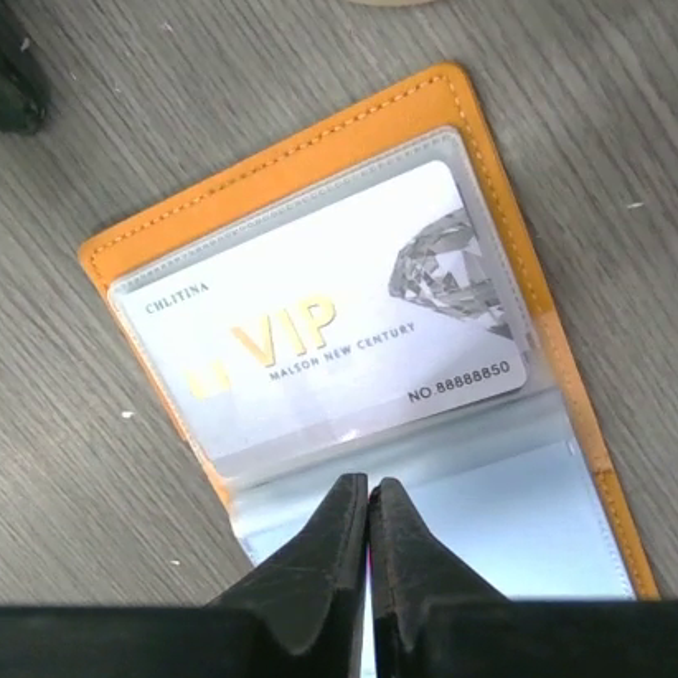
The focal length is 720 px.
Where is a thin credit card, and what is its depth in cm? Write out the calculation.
Position in the image: (327, 334)
Edges: (284, 221), (368, 432)
Span in the image = sqrt((368 - 284)**2 + (432 - 221)**2) = 227 px
Physical span ~ 5.3 cm
Depth = focal length * physical span / span in the image = 720 * 5.3 / 227 = 16.8 cm
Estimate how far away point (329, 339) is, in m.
0.166
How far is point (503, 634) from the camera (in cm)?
3.4
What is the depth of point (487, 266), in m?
0.153
